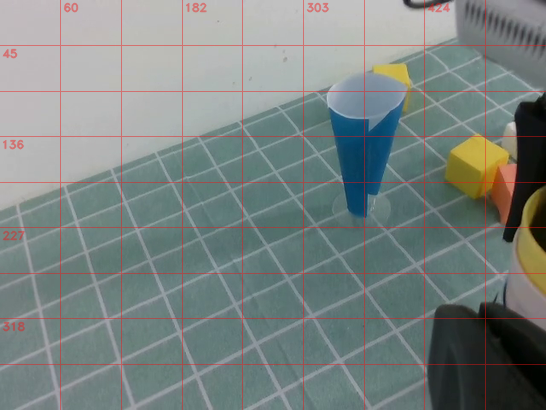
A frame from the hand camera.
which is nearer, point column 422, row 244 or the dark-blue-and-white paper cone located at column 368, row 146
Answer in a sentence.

Of point column 422, row 244 and the dark-blue-and-white paper cone located at column 368, row 146, the camera is closer to the dark-blue-and-white paper cone located at column 368, row 146.

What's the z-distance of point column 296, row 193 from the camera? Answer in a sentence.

Relative to the camera, point column 296, row 193 sits at a depth of 20.0 inches.

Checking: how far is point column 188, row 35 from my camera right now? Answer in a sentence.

The z-distance from the camera to point column 188, row 35 is 20.1 inches.

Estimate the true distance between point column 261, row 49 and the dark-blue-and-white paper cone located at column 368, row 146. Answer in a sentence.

As the crow flies, point column 261, row 49 to the dark-blue-and-white paper cone located at column 368, row 146 is 8.9 inches.

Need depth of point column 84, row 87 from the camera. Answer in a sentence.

As far as I can tell, point column 84, row 87 is 19.6 inches from the camera.

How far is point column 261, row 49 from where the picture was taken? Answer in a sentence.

Point column 261, row 49 lies at roughly 22.0 inches from the camera.

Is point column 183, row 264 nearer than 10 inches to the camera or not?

no

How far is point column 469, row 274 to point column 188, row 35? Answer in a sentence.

Between point column 469, row 274 and point column 188, row 35, the distance is 13.4 inches.

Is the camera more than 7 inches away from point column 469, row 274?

yes

